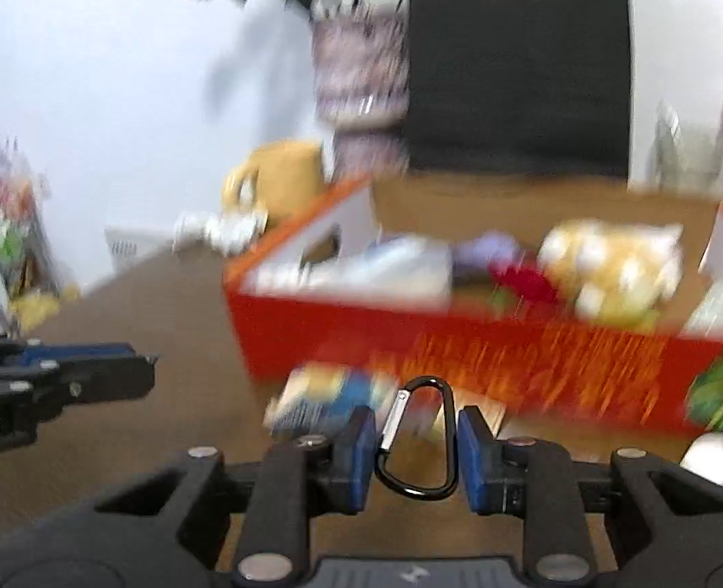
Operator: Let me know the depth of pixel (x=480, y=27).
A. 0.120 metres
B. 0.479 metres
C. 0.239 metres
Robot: B
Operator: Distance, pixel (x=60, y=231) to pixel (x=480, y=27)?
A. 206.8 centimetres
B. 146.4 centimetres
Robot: B
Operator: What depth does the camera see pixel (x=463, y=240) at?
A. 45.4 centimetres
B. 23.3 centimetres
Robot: A
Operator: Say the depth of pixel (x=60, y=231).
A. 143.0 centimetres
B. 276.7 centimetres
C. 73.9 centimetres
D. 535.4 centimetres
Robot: A
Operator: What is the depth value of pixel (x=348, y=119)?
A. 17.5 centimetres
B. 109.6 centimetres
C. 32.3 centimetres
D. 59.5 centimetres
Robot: D
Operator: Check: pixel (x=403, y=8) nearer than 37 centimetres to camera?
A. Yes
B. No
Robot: B
